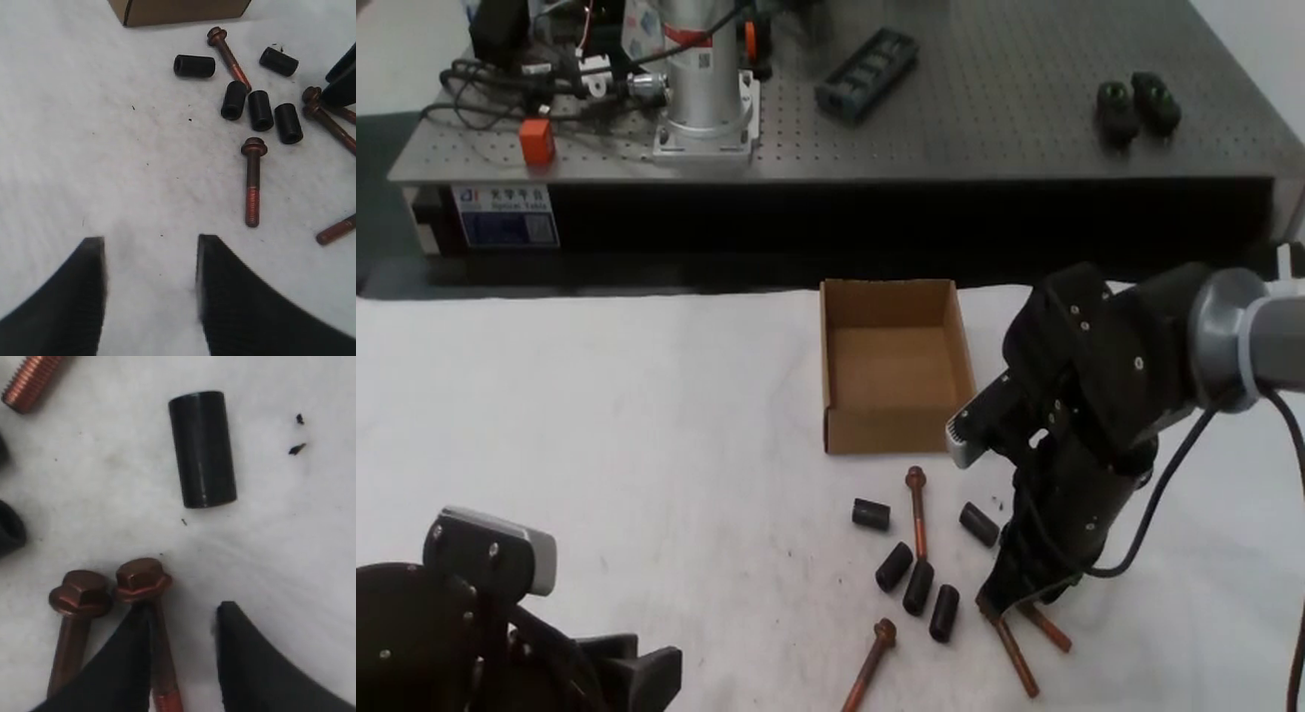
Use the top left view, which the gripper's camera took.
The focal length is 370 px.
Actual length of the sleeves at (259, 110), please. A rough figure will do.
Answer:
About 37 millimetres.
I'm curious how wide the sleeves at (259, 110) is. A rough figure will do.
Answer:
About 18 millimetres.
